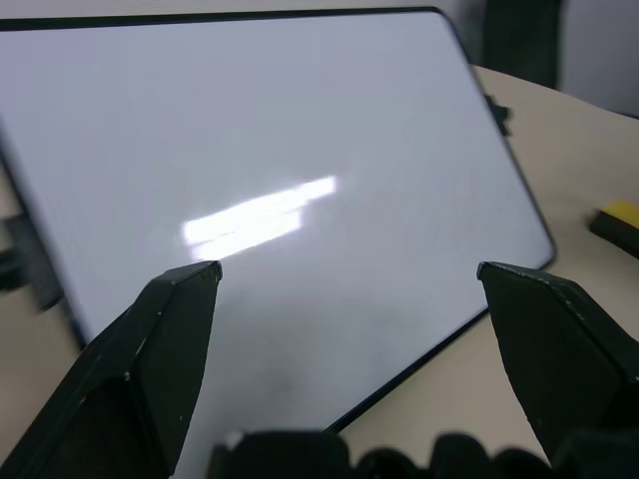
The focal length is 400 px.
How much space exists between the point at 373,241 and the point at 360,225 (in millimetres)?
11

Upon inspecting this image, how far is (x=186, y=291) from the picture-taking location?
0.078 m

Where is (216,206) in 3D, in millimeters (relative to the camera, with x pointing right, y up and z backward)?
(-42, 14, -161)

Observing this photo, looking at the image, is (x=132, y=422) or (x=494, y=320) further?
(x=494, y=320)

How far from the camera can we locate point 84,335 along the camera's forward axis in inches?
5.16

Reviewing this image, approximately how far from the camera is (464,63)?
0.266 m

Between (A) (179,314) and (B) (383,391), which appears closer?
(A) (179,314)

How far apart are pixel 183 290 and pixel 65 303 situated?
8.0 cm

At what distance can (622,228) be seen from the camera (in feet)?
1.002

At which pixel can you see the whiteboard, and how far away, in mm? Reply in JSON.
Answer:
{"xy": [271, 191], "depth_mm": 175}

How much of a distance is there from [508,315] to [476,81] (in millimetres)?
229

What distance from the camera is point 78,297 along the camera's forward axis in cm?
13.2

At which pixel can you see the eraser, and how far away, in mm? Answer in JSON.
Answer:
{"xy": [617, 223], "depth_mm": 307}

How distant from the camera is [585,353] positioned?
0.213 ft

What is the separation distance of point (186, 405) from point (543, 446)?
0.232ft

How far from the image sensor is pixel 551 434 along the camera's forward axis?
74 millimetres

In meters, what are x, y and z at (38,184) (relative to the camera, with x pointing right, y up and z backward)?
(-0.096, 0.020, -0.132)

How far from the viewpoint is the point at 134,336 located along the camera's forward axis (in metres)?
0.063

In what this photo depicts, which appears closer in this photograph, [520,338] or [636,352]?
[636,352]
